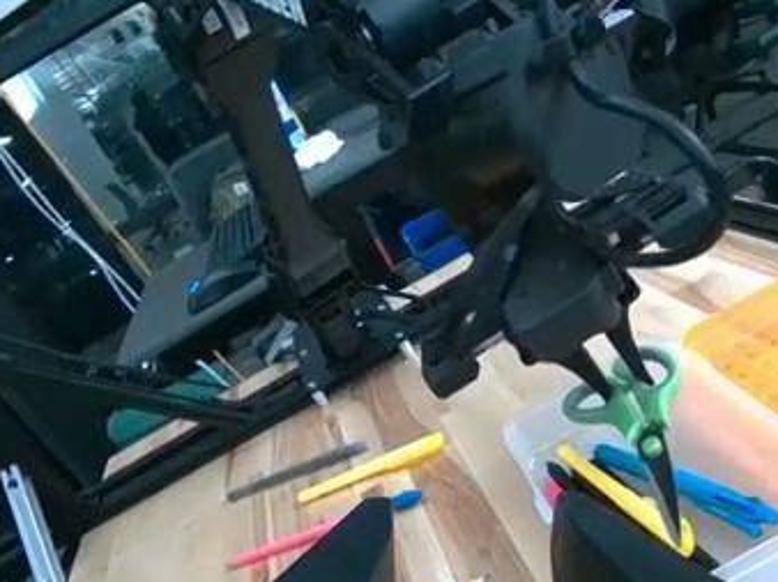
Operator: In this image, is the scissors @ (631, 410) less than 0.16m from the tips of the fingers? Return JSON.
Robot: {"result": false}
